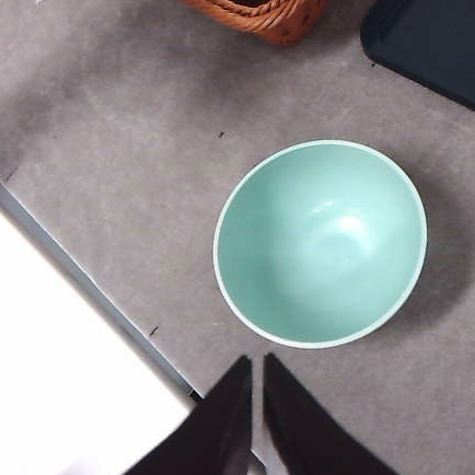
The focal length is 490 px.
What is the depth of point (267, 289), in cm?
31.2
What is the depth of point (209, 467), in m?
0.07
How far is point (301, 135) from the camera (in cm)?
35.7
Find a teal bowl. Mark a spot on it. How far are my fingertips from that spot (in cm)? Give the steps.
Where the fingertips would meet: pixel (258, 370), depth ≈ 12.3 cm
Teal bowl: pixel (320, 248), depth ≈ 32.3 cm
Forward = object depth − fingertip depth = 32.3 − 12.3 = 20.0 cm
Right of the fingertips ≈ 4.2 cm
Down from the fingertips ≈ -3.2 cm
Total distance = √(forward² + right² + down²) = √(20.0² + 4.2² + (-3.2)²) = 20.7 cm
